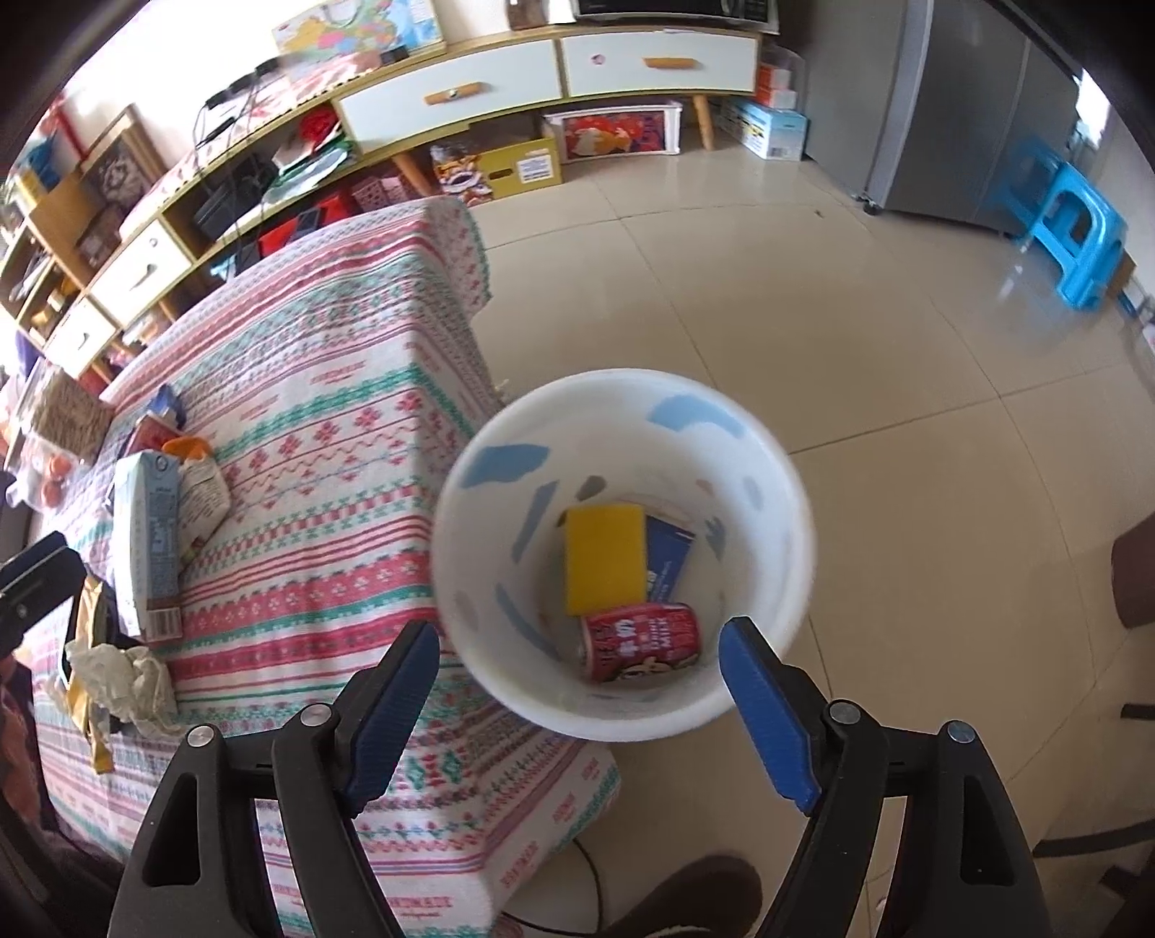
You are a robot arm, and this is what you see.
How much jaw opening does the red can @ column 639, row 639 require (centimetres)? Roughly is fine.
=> roughly 5 cm
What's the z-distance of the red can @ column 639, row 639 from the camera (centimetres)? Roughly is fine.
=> Roughly 29 cm.
